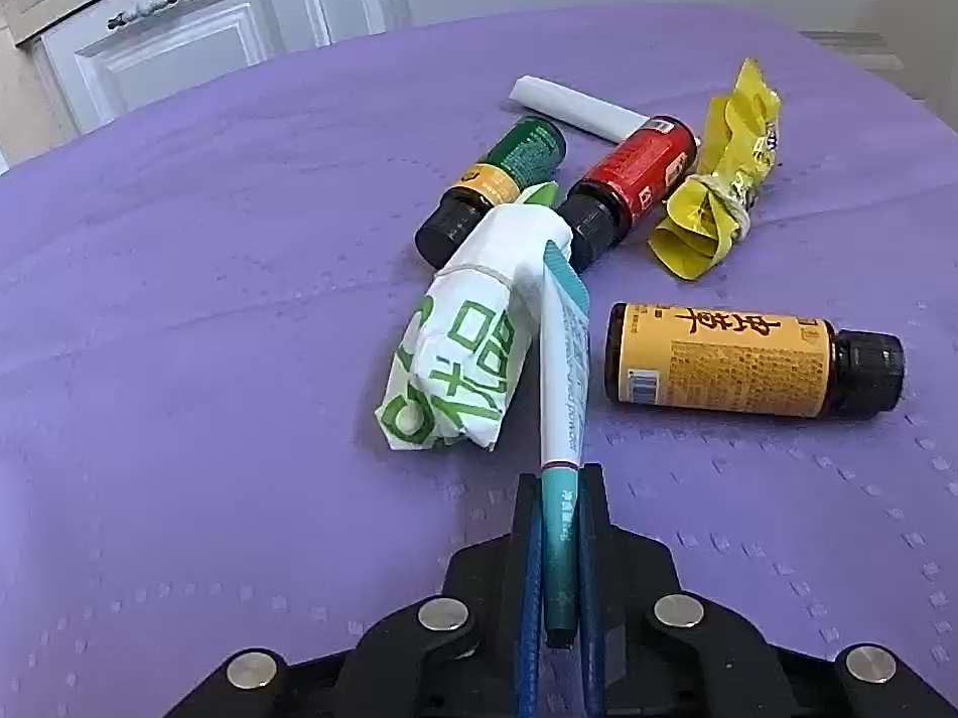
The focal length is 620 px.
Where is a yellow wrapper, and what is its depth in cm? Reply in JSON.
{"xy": [716, 202], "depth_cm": 18.5}
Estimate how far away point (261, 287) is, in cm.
20.2
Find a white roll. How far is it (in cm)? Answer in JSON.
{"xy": [565, 107], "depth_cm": 25.7}
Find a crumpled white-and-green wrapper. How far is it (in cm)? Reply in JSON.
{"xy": [454, 369], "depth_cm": 13.0}
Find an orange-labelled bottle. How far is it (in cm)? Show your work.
Position in the image: (716, 361)
Edges: (750, 415), (759, 314)
Size in pixels = √((759 - 750)² + (415 - 314)²) = 101 px
Physical size ≈ 2.3 cm
Depth = focal length × physical size / size in pixels = 620 × 2.3 / 101 = 14.1 cm
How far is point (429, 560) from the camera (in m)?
0.125
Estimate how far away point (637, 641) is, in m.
0.075
